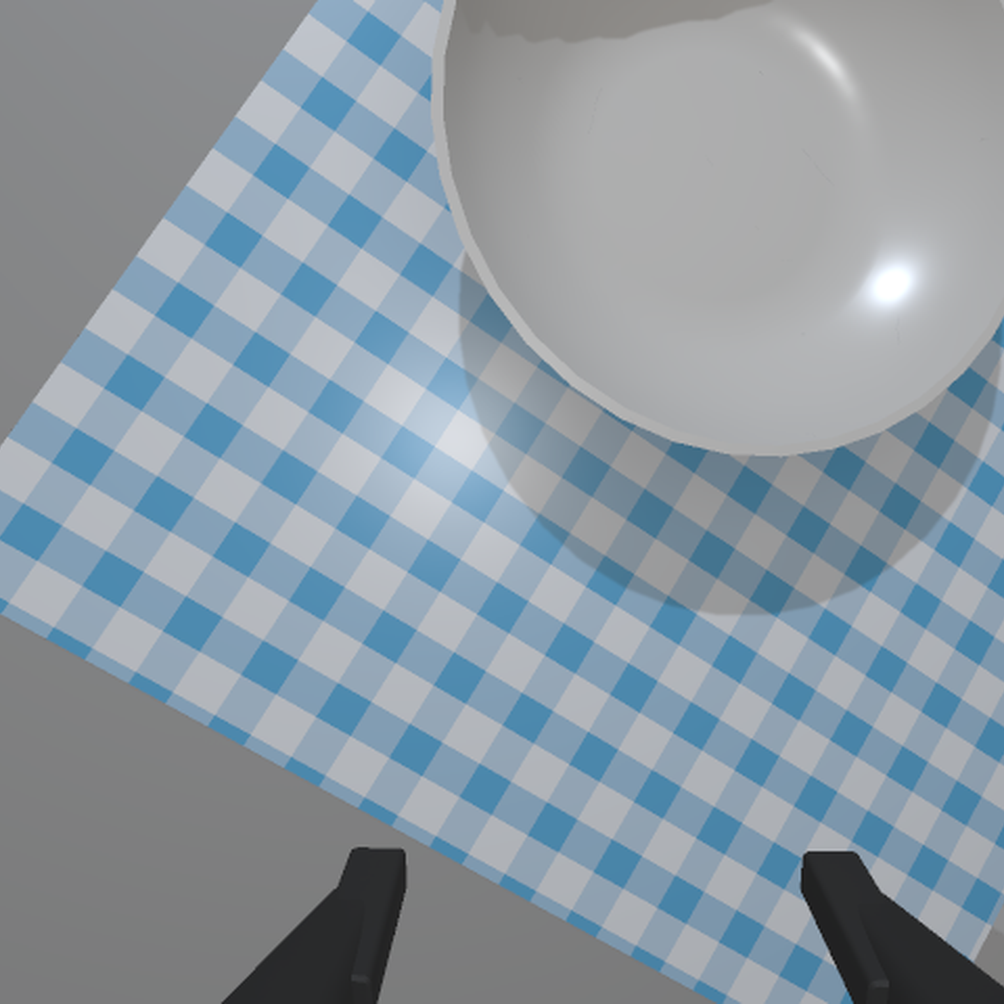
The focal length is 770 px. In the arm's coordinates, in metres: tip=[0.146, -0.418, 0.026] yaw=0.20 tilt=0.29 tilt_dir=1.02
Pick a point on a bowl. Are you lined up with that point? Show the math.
Bowl: at (745, 201)
Spot straight below the gripper: (508, 712)
Error right in the picture: about 0.074 m
Error up in the picture: about 0.155 m
Picture right, in the arm's axes = (cos(yaw), sin(yaw)) = (cos(0.20), sin(0.20)) = (0.980, 0.199)
Picture up, in the arm's axes = (-sin(yaw), cos(yaw)) = (-0.199, 0.980)
Move = error right * picture right + error up * picture up = 0.074 * (0.980, 0.199) + 0.155 * (-0.199, 0.980) = (0.042, 0.167) m
Target = tip + move = (0.146, -0.418) + (0.042, 0.167) = (0.188, -0.251) m
Length of the move = sqrt(0.042^2 + 0.167^2) = 0.172 m
Lined up (within 0.02 m)? 0.172 >= 0.02, so no
